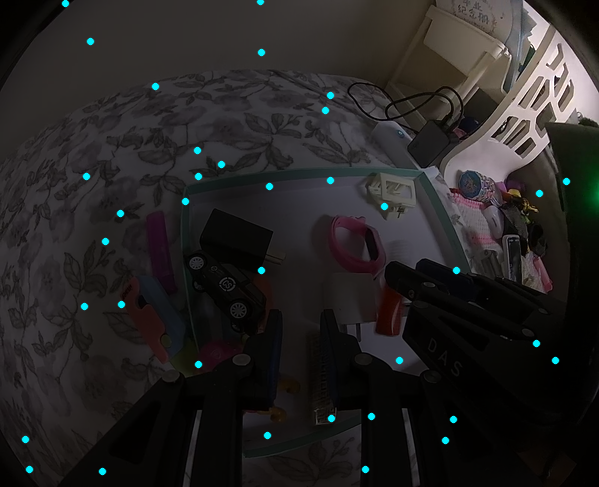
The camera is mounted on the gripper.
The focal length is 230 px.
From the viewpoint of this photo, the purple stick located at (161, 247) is 7.1 in away.
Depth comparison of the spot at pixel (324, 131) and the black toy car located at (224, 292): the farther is the spot at pixel (324, 131).
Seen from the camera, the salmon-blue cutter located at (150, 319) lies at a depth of 5.7 in.
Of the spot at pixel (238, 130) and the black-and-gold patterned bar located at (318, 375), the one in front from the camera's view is the black-and-gold patterned bar located at (318, 375).
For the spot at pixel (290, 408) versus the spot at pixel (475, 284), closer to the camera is the spot at pixel (475, 284).
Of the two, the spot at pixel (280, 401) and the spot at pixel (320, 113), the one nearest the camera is the spot at pixel (280, 401).
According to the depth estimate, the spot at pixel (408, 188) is 9.6 in from the camera.
